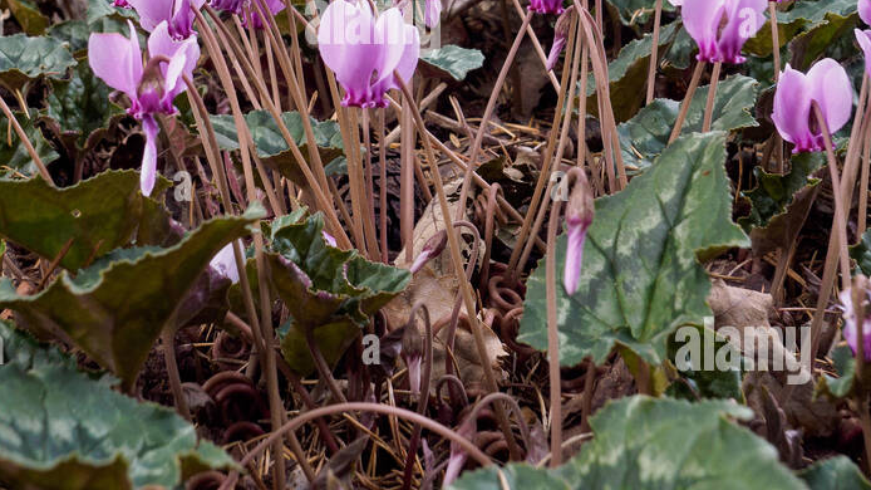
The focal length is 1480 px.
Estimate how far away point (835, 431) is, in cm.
41.8
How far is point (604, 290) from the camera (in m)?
0.410
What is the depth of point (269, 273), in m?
0.416
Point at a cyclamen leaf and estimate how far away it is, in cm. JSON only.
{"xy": [42, 426], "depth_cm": 35.4}
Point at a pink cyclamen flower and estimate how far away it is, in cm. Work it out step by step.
Location: (144, 79)
Edges: (132, 24), (149, 194)
Size in the image = sqrt((149 - 132)**2 + (194 - 24)**2) = 171 px
Physical size ~ 4.5 cm
Distance from the camera = focal length * physical size / size in the image = 1480 * 4.5 / 171 = 38.9 cm
